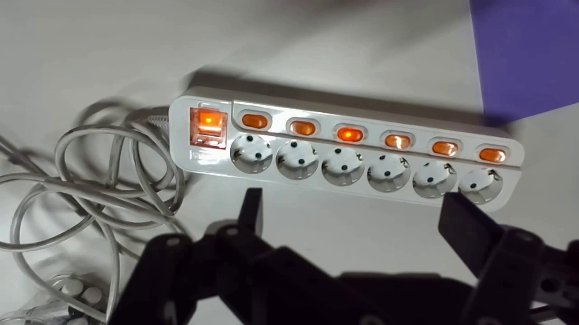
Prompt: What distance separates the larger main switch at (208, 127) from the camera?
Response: Roughly 29.2 centimetres.

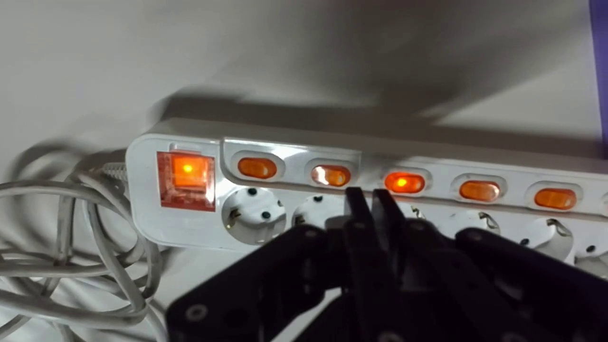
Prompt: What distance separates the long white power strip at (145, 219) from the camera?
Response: Roughly 21.2 centimetres.

